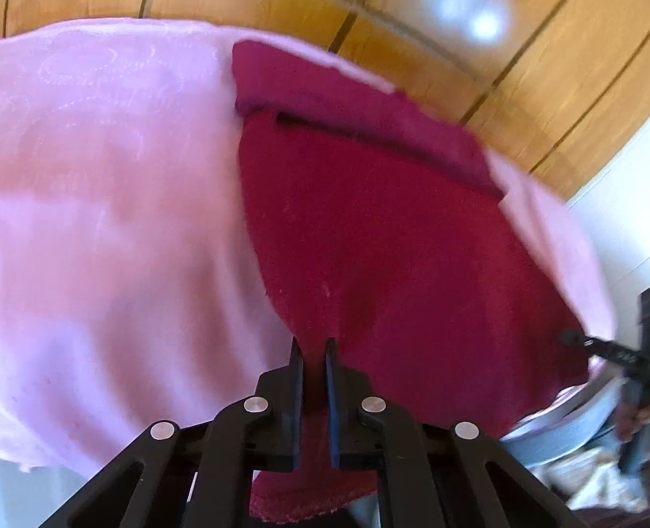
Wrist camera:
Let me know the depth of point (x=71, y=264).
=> It's about 4 inches away.
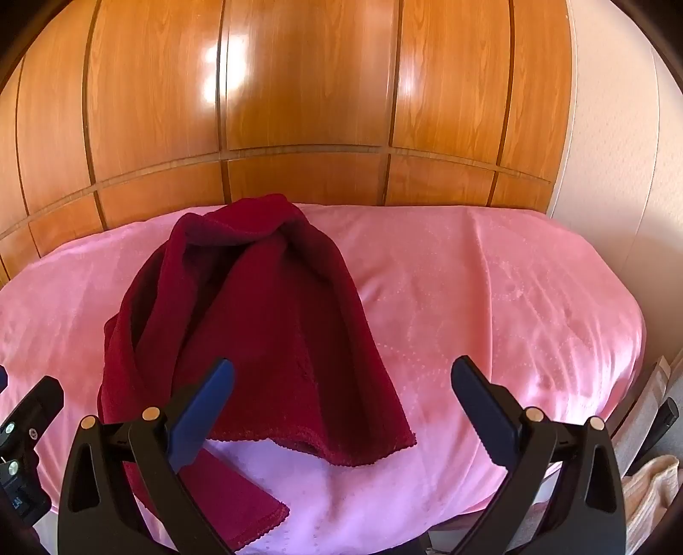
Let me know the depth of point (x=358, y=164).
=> It's about 17 inches away.
